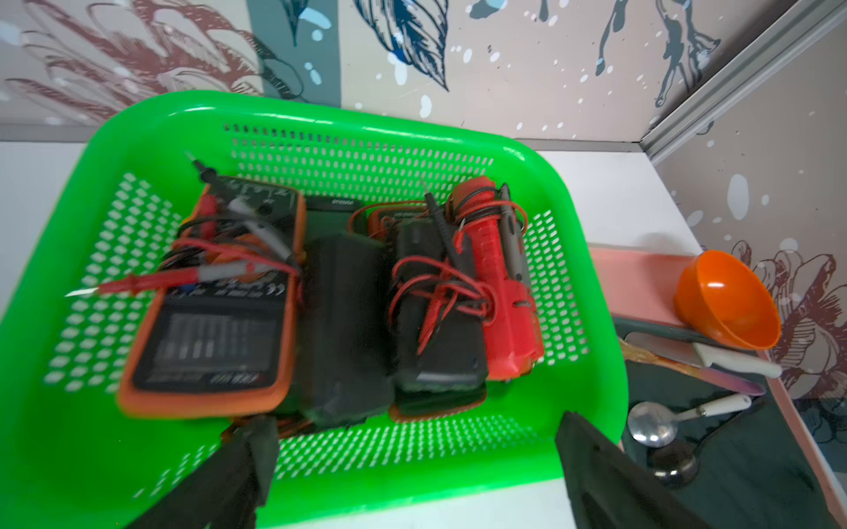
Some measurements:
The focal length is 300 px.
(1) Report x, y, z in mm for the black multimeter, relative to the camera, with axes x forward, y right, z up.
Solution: (195, -49, -44)
